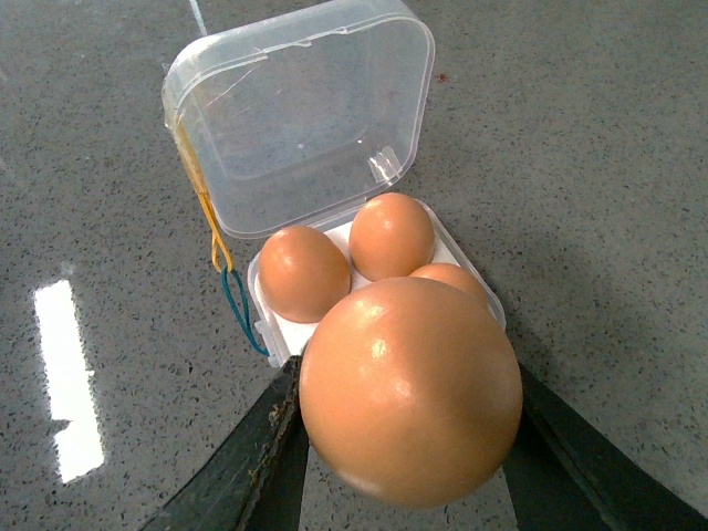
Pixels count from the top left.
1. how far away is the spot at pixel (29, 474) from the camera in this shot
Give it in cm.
approx. 20.2 centimeters
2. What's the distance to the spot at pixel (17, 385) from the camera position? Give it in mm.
approx. 227 millimeters
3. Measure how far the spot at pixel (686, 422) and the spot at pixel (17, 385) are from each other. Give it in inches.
approx. 13.0 inches
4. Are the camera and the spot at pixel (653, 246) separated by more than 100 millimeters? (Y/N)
Y
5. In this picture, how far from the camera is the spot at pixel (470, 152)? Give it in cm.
approx. 31.4 centimeters
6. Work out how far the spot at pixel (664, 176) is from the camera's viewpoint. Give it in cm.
approx. 29.1 centimeters
